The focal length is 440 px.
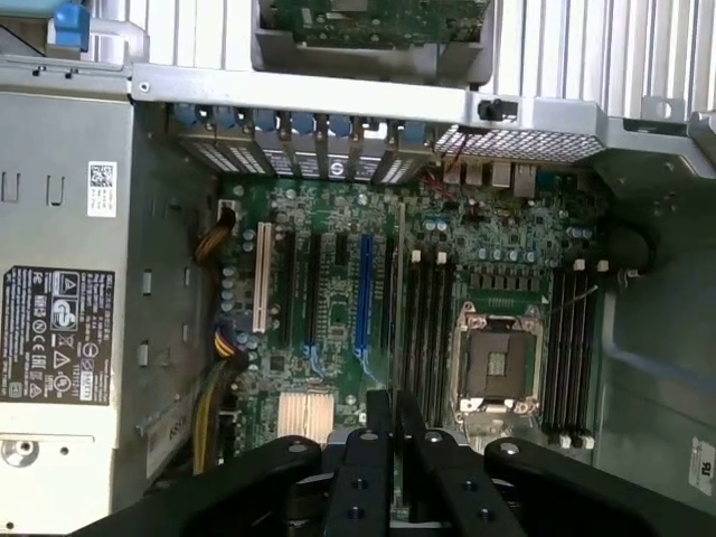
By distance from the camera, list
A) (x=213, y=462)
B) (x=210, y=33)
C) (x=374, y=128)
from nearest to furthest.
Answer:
(x=374, y=128) < (x=213, y=462) < (x=210, y=33)

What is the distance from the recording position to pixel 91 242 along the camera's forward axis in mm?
206

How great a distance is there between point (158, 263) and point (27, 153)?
0.078m

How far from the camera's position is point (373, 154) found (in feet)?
0.895

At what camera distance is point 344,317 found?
36.0 cm

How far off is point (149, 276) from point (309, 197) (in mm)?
156

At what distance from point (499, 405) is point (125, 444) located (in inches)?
11.03

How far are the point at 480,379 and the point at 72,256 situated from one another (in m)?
0.303

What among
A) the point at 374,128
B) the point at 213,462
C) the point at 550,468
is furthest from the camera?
the point at 213,462

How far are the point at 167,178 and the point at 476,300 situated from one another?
9.81 inches

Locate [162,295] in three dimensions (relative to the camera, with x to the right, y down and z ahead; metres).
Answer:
(-0.113, 0.013, 0.255)

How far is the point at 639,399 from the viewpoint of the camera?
0.332 meters

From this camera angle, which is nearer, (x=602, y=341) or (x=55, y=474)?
(x=55, y=474)

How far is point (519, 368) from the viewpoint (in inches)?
14.55

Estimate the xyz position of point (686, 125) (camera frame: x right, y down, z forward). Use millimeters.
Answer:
(178, -80, 235)

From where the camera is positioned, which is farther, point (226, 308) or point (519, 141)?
point (226, 308)

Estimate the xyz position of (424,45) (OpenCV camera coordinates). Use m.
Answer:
(0.056, -0.189, 0.361)

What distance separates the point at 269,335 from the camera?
356mm

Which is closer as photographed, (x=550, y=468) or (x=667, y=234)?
(x=550, y=468)

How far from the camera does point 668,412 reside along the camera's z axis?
30.4cm

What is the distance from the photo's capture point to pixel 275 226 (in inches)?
13.93

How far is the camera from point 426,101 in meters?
0.209

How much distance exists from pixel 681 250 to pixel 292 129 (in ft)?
0.899
